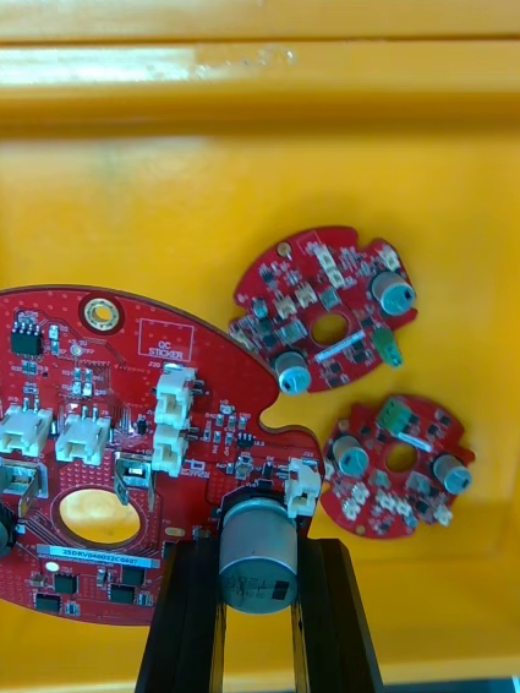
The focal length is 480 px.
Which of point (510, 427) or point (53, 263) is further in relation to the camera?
point (510, 427)

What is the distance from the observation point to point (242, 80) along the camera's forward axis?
0.486ft

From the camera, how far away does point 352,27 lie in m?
0.143

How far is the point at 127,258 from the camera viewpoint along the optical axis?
0.760 ft

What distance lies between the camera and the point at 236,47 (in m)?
0.144

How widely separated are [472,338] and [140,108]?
0.198 metres

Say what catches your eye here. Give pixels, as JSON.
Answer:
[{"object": "round red circuit board", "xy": [89, 436]}]

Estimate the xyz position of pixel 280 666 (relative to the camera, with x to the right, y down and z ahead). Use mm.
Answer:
(12, 177, 271)

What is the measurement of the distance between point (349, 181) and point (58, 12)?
0.438 ft

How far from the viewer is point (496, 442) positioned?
285 mm

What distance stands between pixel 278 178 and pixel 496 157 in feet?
0.338

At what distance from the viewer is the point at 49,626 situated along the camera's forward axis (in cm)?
28.9

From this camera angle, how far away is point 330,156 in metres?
0.217

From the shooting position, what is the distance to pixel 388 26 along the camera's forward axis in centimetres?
14.3

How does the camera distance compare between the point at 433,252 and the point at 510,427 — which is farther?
the point at 510,427

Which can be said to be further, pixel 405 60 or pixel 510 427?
pixel 510 427

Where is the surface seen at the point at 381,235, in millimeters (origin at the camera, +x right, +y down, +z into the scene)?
(59, -54, 233)
